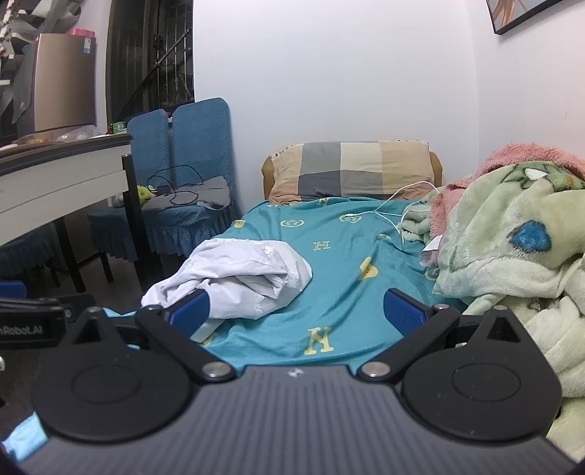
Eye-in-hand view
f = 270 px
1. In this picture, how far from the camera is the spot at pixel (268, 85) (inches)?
48.1 inches
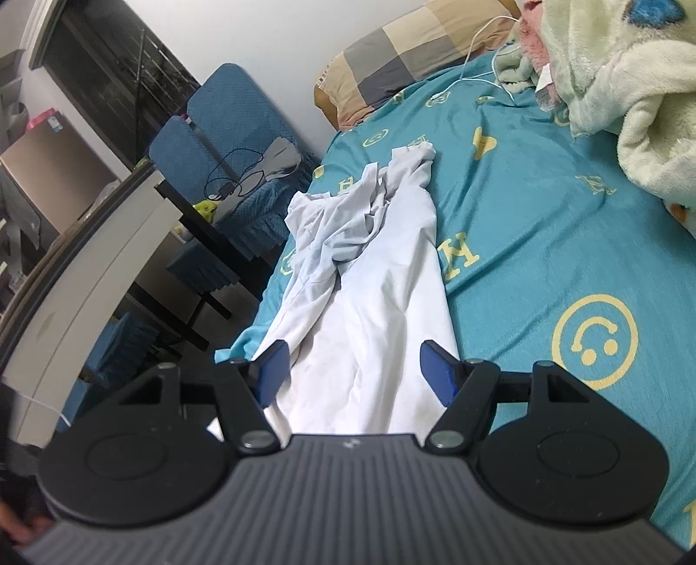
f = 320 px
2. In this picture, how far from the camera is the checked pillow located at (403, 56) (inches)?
31.4 inches
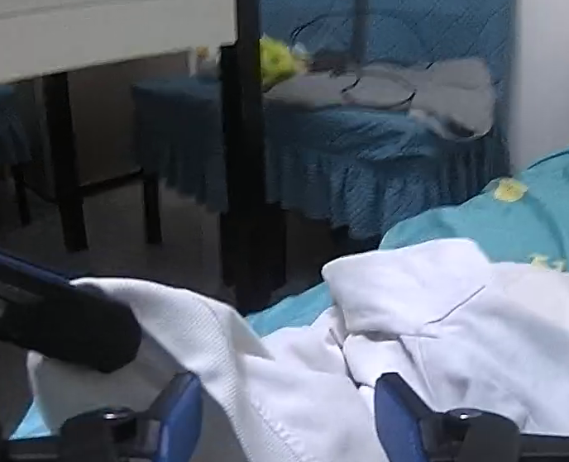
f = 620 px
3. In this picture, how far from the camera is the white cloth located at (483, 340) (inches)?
10.1 inches
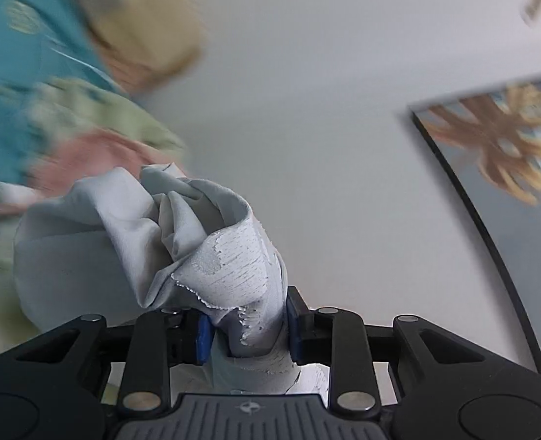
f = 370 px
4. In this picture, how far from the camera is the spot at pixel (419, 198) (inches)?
31.8 inches
